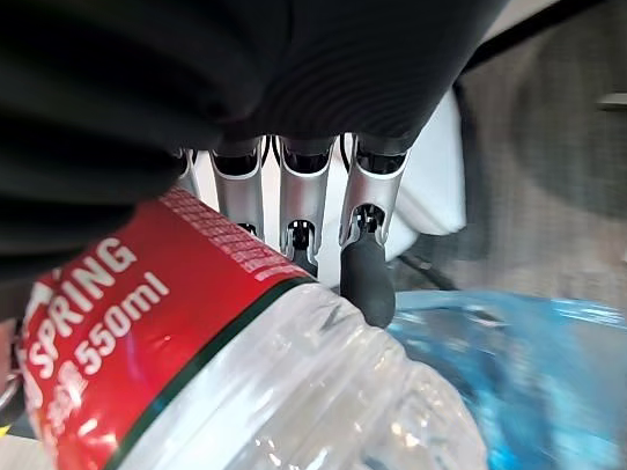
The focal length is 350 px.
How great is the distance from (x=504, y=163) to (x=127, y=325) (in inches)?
30.31

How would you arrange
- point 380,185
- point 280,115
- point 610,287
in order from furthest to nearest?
1. point 610,287
2. point 380,185
3. point 280,115

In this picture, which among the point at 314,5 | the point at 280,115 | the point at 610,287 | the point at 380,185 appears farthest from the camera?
the point at 610,287

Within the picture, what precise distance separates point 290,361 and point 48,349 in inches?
1.78

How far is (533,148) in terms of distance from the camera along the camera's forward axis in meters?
0.68

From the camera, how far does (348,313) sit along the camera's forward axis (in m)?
0.07

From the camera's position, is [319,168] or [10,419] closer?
[10,419]

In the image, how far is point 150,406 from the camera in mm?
53

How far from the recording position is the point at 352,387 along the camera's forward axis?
62 mm

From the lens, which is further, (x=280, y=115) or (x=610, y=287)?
(x=610, y=287)

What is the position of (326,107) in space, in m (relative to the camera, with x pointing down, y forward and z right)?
(-0.027, 0.077, 0.003)

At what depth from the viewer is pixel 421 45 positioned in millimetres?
66

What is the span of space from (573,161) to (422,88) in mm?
675

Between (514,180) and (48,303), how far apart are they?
743mm

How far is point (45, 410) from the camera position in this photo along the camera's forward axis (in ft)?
0.19

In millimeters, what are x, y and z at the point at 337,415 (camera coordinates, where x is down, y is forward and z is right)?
(31, 59, 4)

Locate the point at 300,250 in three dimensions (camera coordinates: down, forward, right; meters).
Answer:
(0.007, 0.152, -0.006)

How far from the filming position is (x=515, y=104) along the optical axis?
76.3 cm

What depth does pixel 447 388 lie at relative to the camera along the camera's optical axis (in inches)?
3.00

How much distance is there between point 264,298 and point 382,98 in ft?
0.16

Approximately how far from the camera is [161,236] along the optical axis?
7.0cm

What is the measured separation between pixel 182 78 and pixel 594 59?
87.6 centimetres

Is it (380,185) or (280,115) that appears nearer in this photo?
(280,115)
